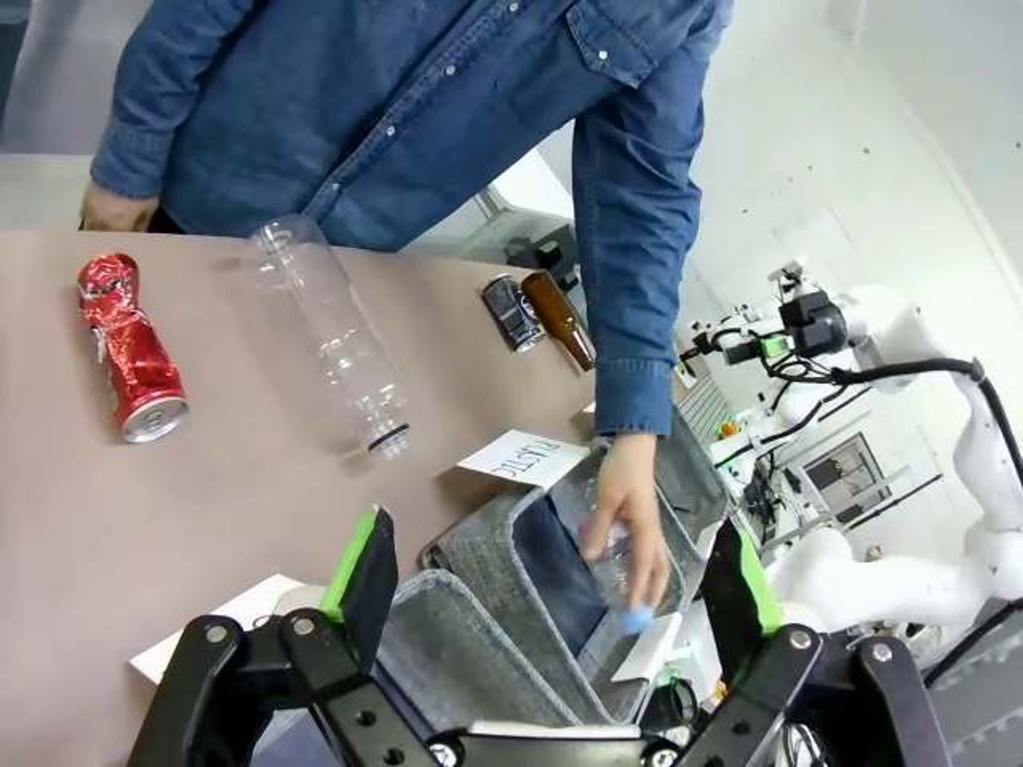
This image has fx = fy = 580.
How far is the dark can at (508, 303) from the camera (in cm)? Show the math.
True size ≈ 11.4 cm
Edge pixels: (494, 278), (531, 345)
Size in the image = √((531 - 494)² + (345 - 278)²) = 77 px
Depth = focal length × true size / size in the image = 580 × 11.4 / 77 = 85.9 cm
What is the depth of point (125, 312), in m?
0.34
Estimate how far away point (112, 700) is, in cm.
24.1
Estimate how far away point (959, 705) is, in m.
2.20
